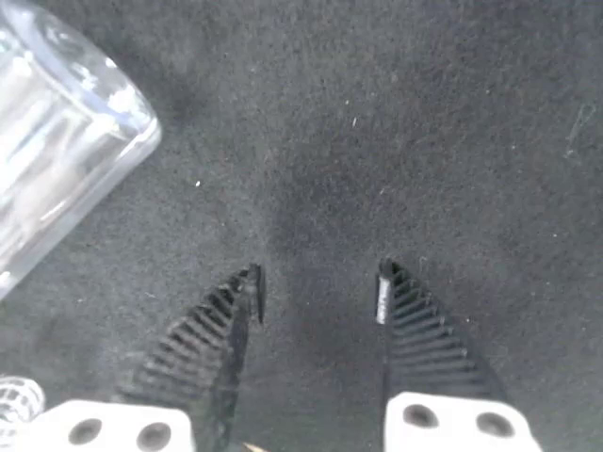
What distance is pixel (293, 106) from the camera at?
I'd estimate 0.121 metres.
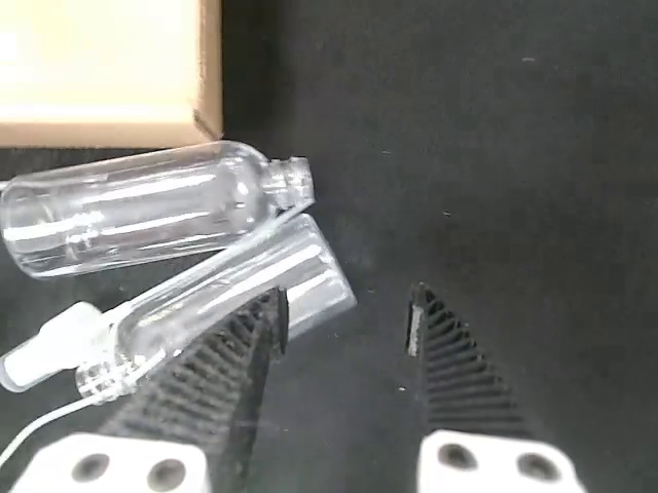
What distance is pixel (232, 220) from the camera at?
I'd estimate 0.174 metres.
